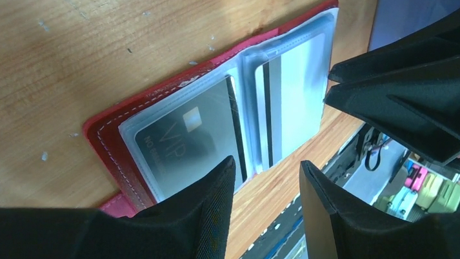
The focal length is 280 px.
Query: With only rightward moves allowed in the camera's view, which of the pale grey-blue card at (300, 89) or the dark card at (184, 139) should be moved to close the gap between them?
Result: the dark card
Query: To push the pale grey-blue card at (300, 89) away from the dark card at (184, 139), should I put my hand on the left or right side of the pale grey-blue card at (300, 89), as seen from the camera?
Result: left
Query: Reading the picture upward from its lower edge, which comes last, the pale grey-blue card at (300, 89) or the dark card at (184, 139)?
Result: the pale grey-blue card
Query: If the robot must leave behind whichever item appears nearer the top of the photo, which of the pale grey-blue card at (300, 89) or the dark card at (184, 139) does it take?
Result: the dark card
